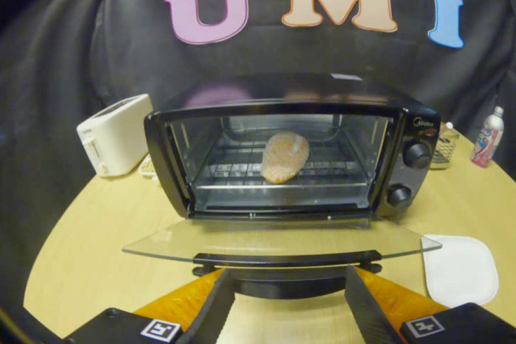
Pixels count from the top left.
<question>Work out whether the white pop-up toaster or the white plate is the more distant one. Return JSON.</question>
<answer>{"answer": "white pop-up toaster"}</answer>
<question>Estimate how far from the lens the black toaster oven is. (in cm) No need to be exact. Return JSON.</question>
<answer>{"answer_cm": 24}</answer>
<question>What's the grasp width for the speckled orange-brown bread roll? (in cm) No need to be exact. Return JSON.</question>
<answer>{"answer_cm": 5}</answer>
